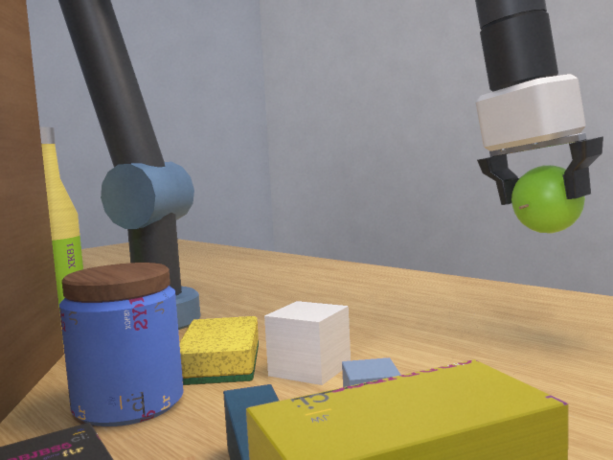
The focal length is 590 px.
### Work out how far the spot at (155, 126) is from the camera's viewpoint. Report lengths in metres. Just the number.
3.507

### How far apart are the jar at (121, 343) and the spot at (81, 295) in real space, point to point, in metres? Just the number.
0.044

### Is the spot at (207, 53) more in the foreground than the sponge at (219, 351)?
No

